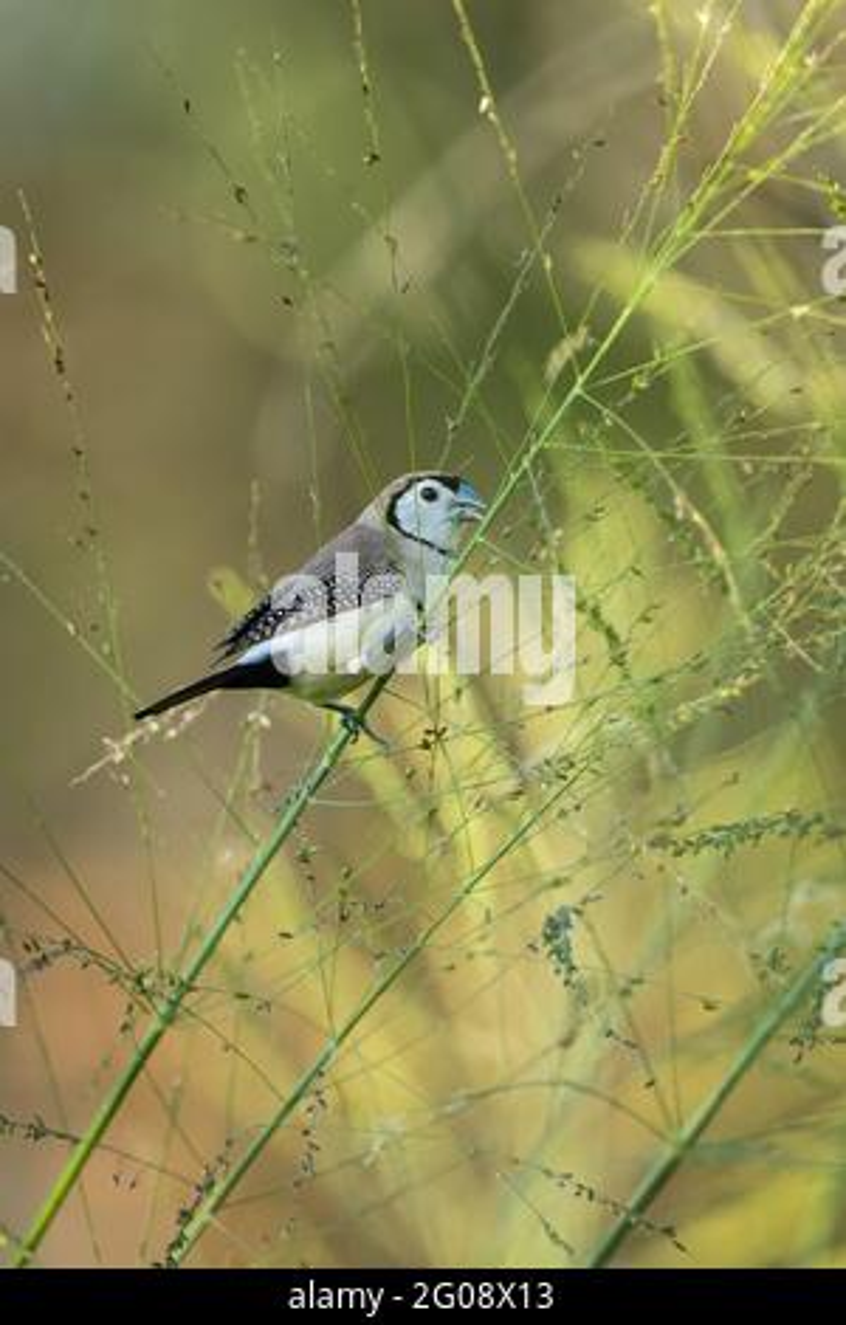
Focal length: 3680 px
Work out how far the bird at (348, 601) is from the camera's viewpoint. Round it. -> 87 centimeters
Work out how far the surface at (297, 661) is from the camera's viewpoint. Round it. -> 86 centimeters
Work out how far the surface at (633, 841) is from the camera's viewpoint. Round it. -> 64 centimeters
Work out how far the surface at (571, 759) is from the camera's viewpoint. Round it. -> 65 centimeters
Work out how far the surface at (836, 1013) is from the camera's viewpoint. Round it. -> 64 centimeters
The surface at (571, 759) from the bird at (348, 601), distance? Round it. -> 23 centimeters
